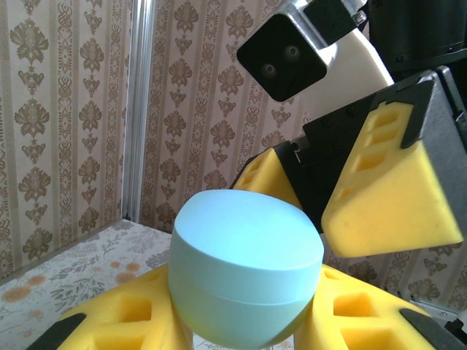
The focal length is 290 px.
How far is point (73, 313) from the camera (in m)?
0.061
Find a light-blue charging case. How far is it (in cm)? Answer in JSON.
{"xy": [246, 251], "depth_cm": 6.0}
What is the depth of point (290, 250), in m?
0.064
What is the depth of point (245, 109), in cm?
71.3
